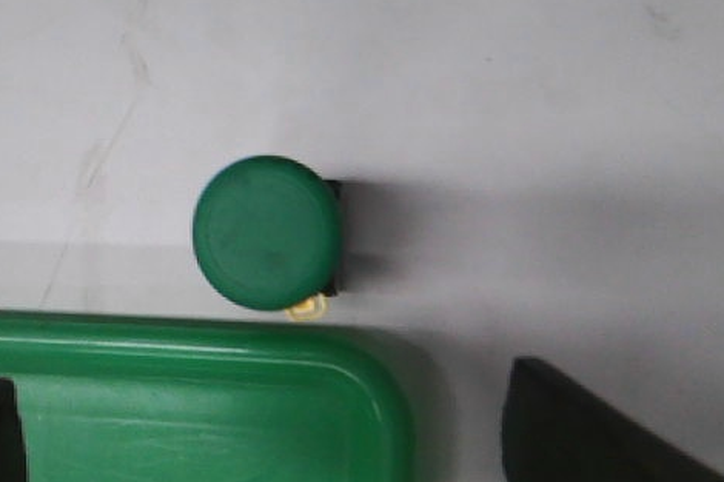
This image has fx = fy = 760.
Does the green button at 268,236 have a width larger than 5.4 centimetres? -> nope
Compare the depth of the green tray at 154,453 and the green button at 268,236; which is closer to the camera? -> the green button
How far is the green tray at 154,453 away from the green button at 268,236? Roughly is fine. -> about 0.12 metres
